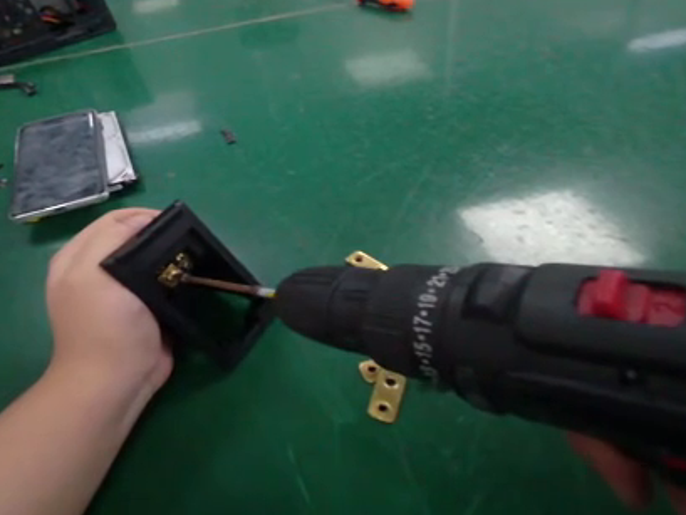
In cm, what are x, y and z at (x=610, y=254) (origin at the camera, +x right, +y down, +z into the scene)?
(14.9, -0.6, 33.8)

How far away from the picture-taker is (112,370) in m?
0.231

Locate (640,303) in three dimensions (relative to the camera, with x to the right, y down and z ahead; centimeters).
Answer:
(6.2, 1.1, 13.2)

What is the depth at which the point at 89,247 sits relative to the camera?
0.232 m

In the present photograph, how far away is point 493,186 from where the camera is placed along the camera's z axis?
38.9cm

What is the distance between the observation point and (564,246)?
345mm

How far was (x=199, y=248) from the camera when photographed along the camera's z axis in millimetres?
273

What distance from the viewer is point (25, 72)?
1.944 ft

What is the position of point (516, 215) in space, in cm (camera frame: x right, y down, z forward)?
(11.0, -3.9, 36.8)

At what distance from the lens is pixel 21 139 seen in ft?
1.380

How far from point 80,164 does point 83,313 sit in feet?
0.778

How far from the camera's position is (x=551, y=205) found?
0.373 m

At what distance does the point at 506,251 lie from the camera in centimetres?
34.2
